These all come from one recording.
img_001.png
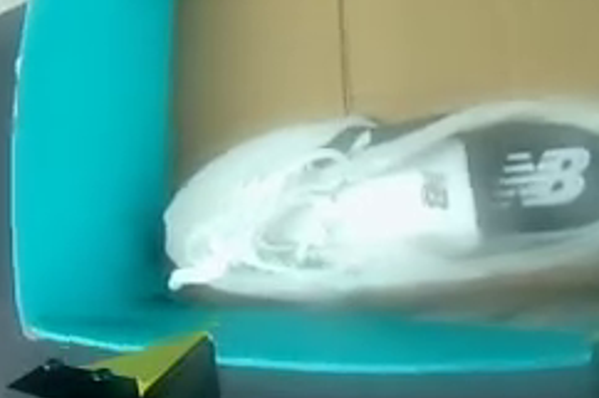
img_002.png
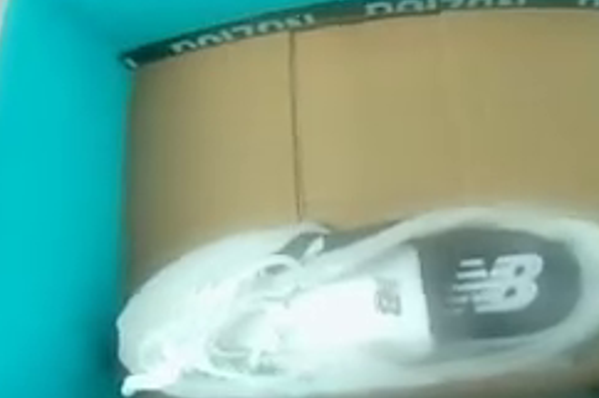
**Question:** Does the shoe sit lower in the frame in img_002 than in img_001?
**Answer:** yes

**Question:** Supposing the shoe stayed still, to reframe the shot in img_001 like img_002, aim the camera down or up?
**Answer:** up

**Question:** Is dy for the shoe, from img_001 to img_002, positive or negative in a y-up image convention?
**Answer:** negative

